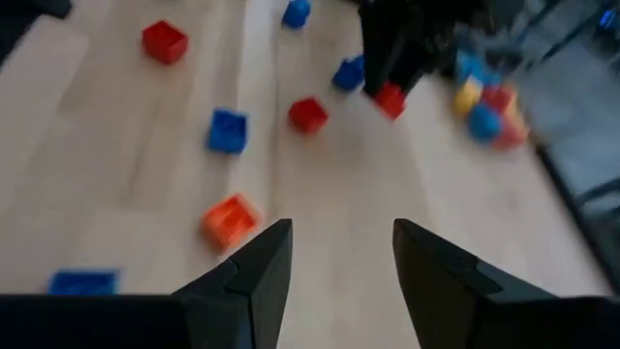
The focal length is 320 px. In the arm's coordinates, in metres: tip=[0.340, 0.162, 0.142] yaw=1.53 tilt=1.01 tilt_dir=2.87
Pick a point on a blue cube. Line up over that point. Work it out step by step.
Blue cube: at (347, 79)
Going straight down, the gripper lands at: (255, 316)
Offset right in the image ≈ 0.090 m
Offset up in the image ≈ 0.297 m
Image right, in the arm's axes = (cos(yaw), sin(yaw)) = (cos(1.53), sin(1.53)) = (0.041, 0.999)
Image up, in the arm's axes = (-sin(yaw), cos(yaw)) = (-0.999, 0.041)
Move = offset right × image right + offset up × image up = 0.090 × (0.041, 0.999) + 0.297 × (-0.999, 0.041) = (-0.293, 0.102) m
Target = tip + move = (0.340, 0.162) + (-0.293, 0.102) = (0.047, 0.264) m
Distance to move = √((-0.293)² + 0.102²) = 0.310 m
Lined up to begin with (within 0.02 m)? 0.310 ≥ 0.02, so no
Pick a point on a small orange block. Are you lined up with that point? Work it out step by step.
Small orange block: at (229, 221)
Going straight down, the gripper lands at: (255, 316)
Offset right in the image ≈ -0.032 m
Offset up in the image ≈ 0.061 m
Image right, in the arm's axes = (cos(yaw), sin(yaw)) = (cos(1.53), sin(1.53)) = (0.041, 0.999)
Image up, in the arm's axes = (-sin(yaw), cos(yaw)) = (-0.999, 0.041)
Move = offset right × image right + offset up × image up = -0.032 × (0.041, 0.999) + 0.061 × (-0.999, 0.041) = (-0.062, -0.029) m
Target = tip + move = (0.340, 0.162) + (-0.062, -0.029) = (0.278, 0.133) m
Distance to move = √((-0.062)² + (-0.029)²) = 0.068 m
Lined up (within 0.02 m)? 0.068 ≥ 0.02, so no
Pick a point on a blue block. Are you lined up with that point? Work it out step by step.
Blue block: at (227, 141)
Going straight down, the gripper lands at: (255, 316)
Offset right in the image ≈ -0.044 m
Offset up in the image ≈ 0.138 m
Image right, in the arm's axes = (cos(yaw), sin(yaw)) = (cos(1.53), sin(1.53)) = (0.041, 0.999)
Image up, in the arm's axes = (-sin(yaw), cos(yaw)) = (-0.999, 0.041)
Move = offset right × image right + offset up × image up = -0.044 × (0.041, 0.999) + 0.138 × (-0.999, 0.041) = (-0.140, -0.038) m
Target = tip + move = (0.340, 0.162) + (-0.140, -0.038) = (0.200, 0.124) m
Distance to move = √((-0.140)² + (-0.038)²) = 0.145 m
Lined up (within 0.02 m)? 0.145 ≥ 0.02, so no
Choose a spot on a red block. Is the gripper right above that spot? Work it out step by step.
Red block: at (165, 39)
Going straight down, the gripper lands at: (255, 316)
Offset right in the image ≈ -0.122 m
Offset up in the image ≈ 0.240 m
Image right, in the arm's axes = (cos(yaw), sin(yaw)) = (cos(1.53), sin(1.53)) = (0.041, 0.999)
Image up, in the arm's axes = (-sin(yaw), cos(yaw)) = (-0.999, 0.041)
Move = offset right × image right + offset up × image up = -0.122 × (0.041, 0.999) + 0.240 × (-0.999, 0.041) = (-0.245, -0.112) m
Target = tip + move = (0.340, 0.162) + (-0.245, -0.112) = (0.095, 0.050) m
Distance to move = √((-0.245)² + (-0.112)²) = 0.269 m
Lined up (within 0.02 m)? 0.269 ≥ 0.02, so no
